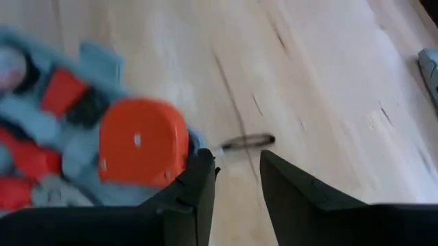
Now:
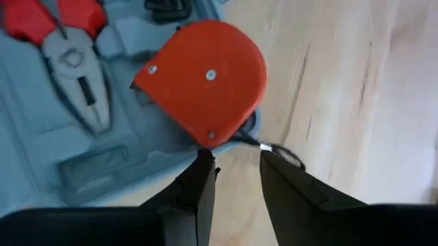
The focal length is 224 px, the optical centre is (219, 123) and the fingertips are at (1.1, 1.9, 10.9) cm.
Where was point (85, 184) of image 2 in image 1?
out of view
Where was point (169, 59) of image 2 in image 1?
[108, 148]
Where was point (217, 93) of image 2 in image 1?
[147, 147]
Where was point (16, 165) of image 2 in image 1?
out of view
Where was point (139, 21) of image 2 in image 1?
[80, 135]
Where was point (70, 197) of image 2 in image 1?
out of view
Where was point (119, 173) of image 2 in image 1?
out of view
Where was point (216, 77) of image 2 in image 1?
[141, 138]
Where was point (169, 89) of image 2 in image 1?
[122, 168]
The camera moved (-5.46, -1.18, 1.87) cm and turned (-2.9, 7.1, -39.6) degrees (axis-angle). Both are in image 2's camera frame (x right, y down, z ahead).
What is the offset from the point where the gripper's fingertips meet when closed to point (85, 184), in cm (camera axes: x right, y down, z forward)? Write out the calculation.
Match in image 1: out of view, so can't triangulate
Estimated depth ≈ 11.8 cm
Right of the camera = (x - centre x) * depth / focal length = (85 - 219) * 11.8 / 224 = -7.1 cm
Down from the camera = (y - centre y) * depth / focal length = (184 - 123) * 11.8 / 224 = 3.2 cm
Offset = (right, down, depth) - fingertips = (-7.1, 3.2, 11.8) - (1.1, 1.9, 10.9) = (-8.2, 1.3, 0.9) cm
Is that point where the fingertips would close? no
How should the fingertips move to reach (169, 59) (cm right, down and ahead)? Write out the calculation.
Match in image 1: (108, 148)
Lens distortion: small
Corrected for the turn = (108, 148) rotated by (2.9, -7.1, 39.6) degrees = (87, 47)
Shift in x = 87 - 169 = -82 px
Pixels from centre = 87 - 219 = -132 px
Depth = (focal length * move right - pixels from centre * move ahead) / shift = (224 * (-5.46) - (-132) * 1.87) / (-82) = (-1223.04 - (-246.84)) / (-82) = -976.2 / (-82) = 11.9 cm
Right of the camera = (x - centre x) * depth / focal length = (169 - 219) * 11.9 / 224 = -2.7 cm
Down from the camera = (y - centre y) * depth / focal length = (59 - 123) * 11.9 / 224 = -3.4 cm
Offset = (right, down, depth) - fingertips = (-2.7, -3.4, 11.9) - (1.1, 1.9, 10.9) = (-3.8, -5.3, 1.0) cm
Is that point where the fingertips would close? no
